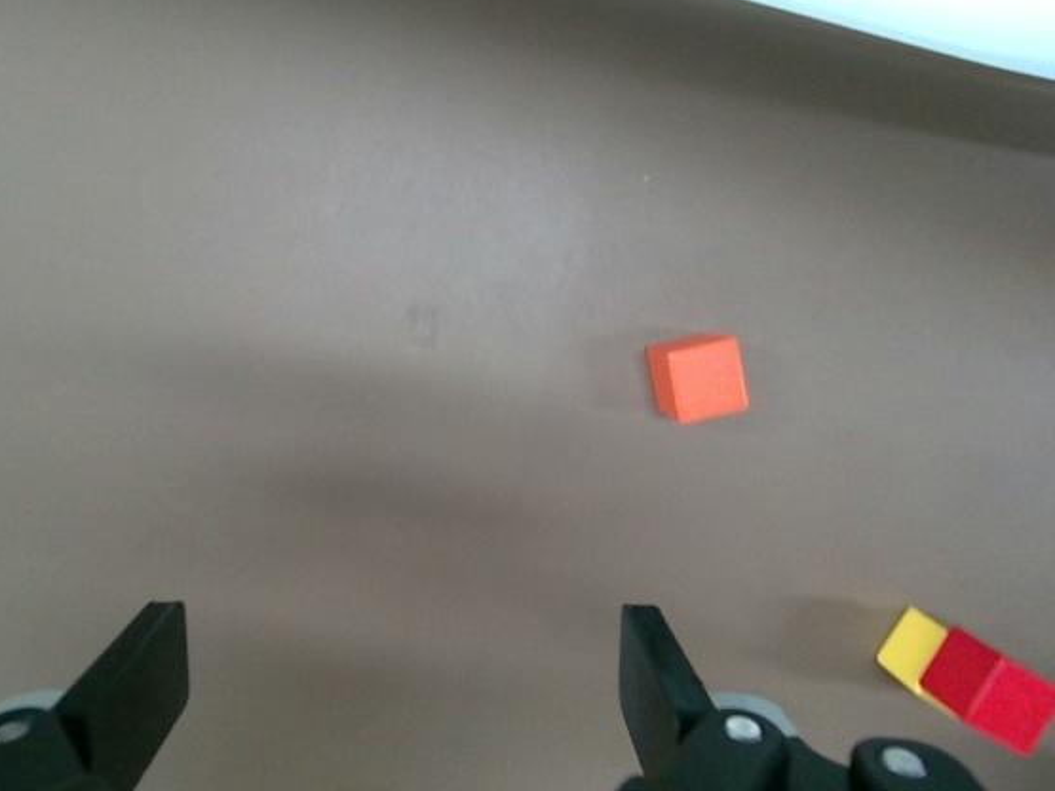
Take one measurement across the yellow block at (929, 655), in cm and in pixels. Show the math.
Actual size: about 5.2 cm
Edges: (909, 687), (948, 628)
Apparent size = sqrt((948 - 909)^2 + (687 - 628)^2) = 71 px
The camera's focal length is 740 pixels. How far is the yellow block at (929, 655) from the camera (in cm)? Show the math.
Distance from the camera = focal length * actual size / apparent size = 740 * 5.2 / 71 = 54.2 cm
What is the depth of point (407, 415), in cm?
53.4
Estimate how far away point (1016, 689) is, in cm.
47.9
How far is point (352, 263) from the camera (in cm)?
52.4
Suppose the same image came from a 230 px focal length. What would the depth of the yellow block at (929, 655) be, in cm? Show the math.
Distance from the camera = focal length * actual size / apparent size = 230 * 5.2 / 71 = 16.8 cm
